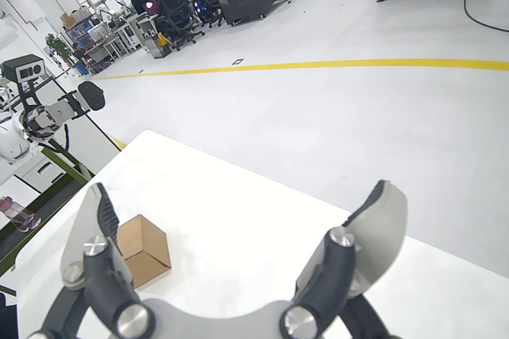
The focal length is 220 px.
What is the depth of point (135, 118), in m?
2.637
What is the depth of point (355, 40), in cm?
189.1
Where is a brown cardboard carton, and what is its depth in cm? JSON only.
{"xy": [141, 241], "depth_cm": 36.4}
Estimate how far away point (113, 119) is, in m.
2.932
